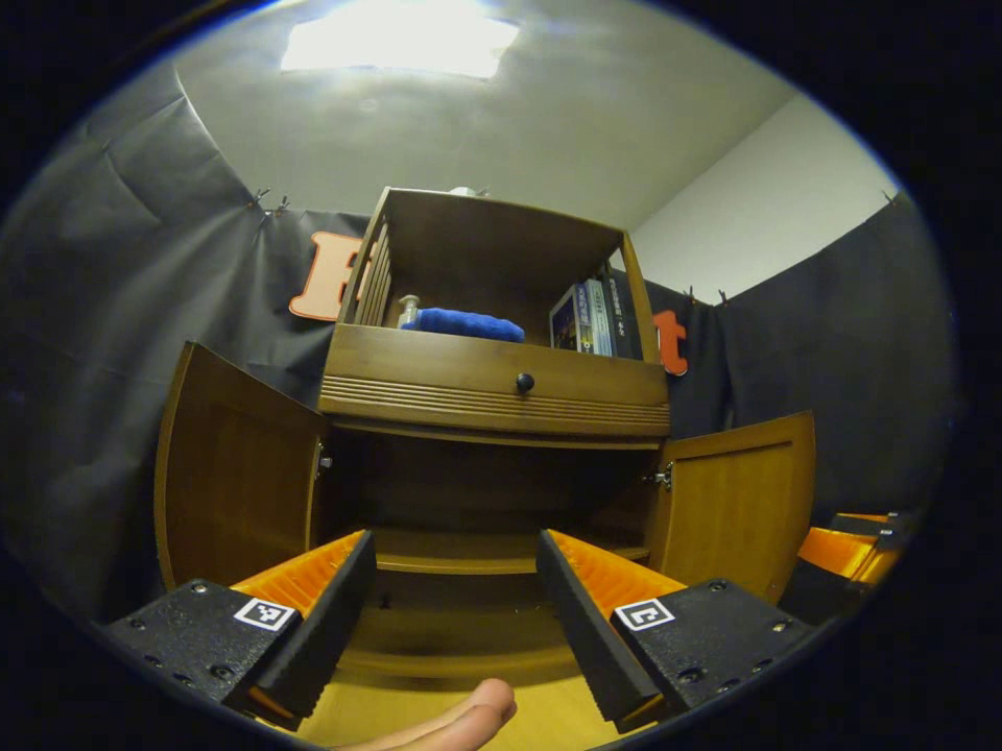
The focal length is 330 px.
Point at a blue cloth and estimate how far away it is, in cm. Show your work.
Location: (447, 321)
Edges: (417, 317), (523, 331)
Size in the image = sqrt((523 - 417)^2 + (331 - 317)^2) = 107 px
True size: about 16.8 cm
Distance = focal length * true size / size in the image = 330 * 16.8 / 107 = 51.8 cm
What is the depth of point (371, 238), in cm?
54.6
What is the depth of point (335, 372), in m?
0.419
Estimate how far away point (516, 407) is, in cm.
43.9
